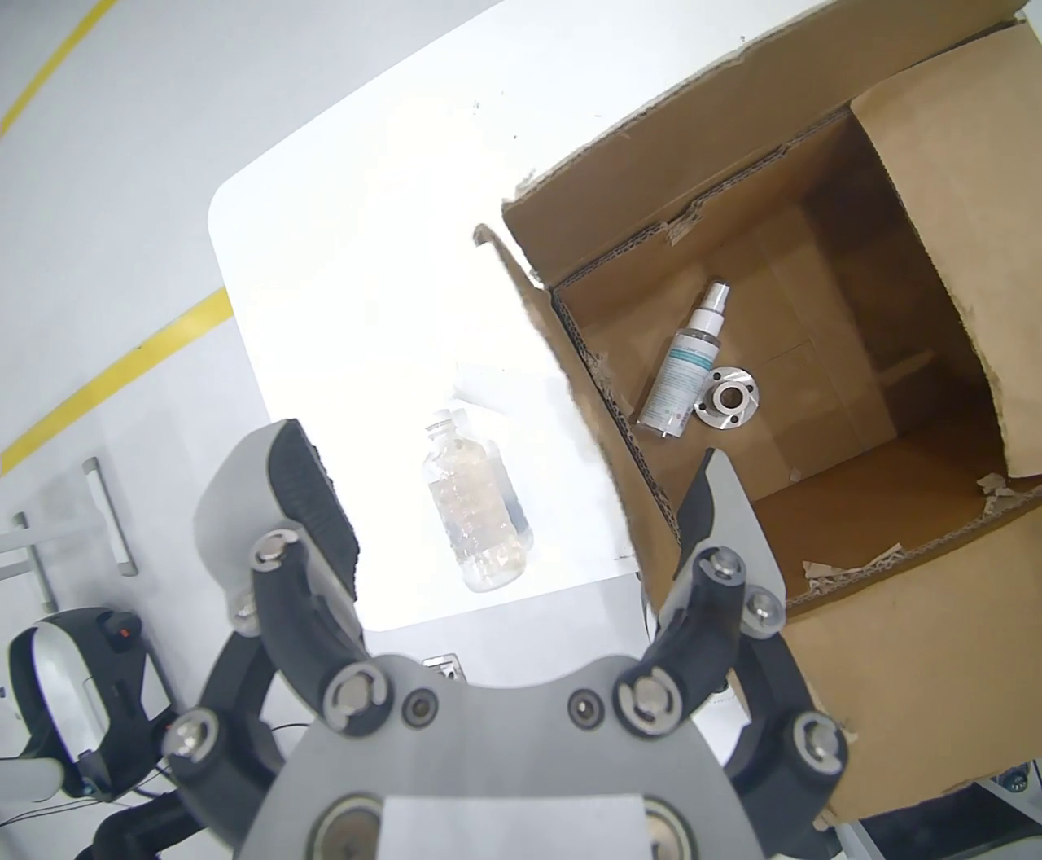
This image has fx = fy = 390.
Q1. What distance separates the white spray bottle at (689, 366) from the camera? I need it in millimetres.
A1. 333

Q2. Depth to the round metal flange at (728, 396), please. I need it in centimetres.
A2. 34.6

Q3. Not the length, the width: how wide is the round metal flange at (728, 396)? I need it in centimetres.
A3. 4.7

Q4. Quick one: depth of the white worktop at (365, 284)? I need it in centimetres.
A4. 40.7

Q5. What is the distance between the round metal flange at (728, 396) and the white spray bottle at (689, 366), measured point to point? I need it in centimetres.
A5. 5.0

